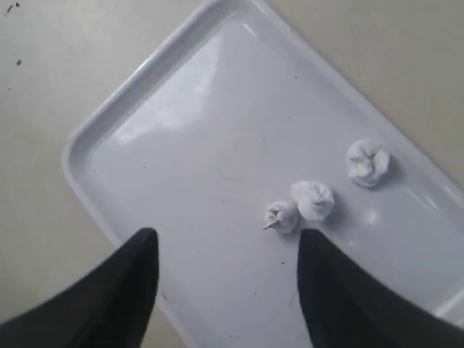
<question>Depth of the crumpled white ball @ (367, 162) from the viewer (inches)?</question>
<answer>8.6 inches</answer>
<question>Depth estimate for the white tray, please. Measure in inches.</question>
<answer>9.8 inches</answer>
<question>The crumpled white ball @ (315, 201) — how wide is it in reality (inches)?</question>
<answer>0.9 inches</answer>
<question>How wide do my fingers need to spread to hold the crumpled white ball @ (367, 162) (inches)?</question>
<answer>1.0 inches</answer>
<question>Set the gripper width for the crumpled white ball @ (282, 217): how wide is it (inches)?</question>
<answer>0.8 inches</answer>
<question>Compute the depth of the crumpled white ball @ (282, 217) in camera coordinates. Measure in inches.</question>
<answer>8.9 inches</answer>
